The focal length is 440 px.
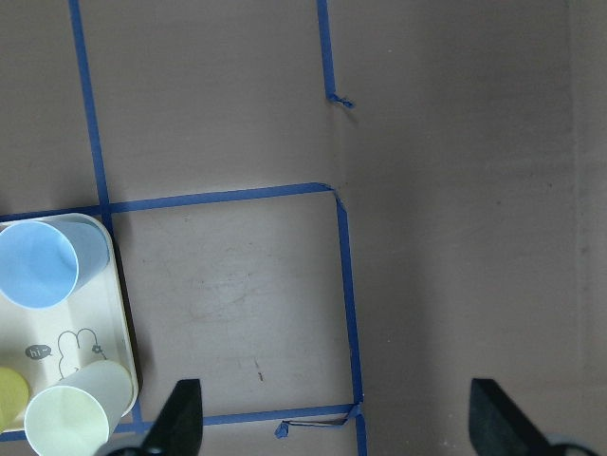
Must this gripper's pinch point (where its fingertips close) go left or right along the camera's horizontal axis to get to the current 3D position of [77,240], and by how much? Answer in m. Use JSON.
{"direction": "left", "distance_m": 0.212}

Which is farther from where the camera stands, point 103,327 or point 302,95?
point 103,327

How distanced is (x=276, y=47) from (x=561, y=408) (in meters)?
0.479

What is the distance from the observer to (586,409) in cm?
47.0

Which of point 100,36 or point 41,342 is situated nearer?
point 100,36

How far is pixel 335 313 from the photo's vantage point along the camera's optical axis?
0.459 meters

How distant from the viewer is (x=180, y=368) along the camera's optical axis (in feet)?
1.537

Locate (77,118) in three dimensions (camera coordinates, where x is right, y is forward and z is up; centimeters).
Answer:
(-22.7, 43.7, 11.1)

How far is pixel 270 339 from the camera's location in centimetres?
46.3

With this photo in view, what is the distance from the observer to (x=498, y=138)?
0.436m

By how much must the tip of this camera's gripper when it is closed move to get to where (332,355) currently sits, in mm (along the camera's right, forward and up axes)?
(16, 304, -75)

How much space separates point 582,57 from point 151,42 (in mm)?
420

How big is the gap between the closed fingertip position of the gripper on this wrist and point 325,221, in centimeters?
29.5

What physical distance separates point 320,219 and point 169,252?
0.159 m

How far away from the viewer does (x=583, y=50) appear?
42.6 cm

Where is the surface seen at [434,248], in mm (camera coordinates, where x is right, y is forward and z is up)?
(132, 450, -19)

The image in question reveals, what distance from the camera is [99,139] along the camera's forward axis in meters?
0.439

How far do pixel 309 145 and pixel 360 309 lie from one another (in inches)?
6.92

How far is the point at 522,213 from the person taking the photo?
44.5 centimetres

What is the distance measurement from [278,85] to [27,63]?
24.7 cm

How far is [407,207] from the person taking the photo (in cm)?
44.5

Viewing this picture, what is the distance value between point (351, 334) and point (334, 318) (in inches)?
0.99

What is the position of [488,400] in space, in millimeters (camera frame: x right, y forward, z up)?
(54, 130, -50)

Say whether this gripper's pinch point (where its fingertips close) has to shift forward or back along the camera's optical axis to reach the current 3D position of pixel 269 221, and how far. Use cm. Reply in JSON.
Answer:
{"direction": "forward", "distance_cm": 28.8}
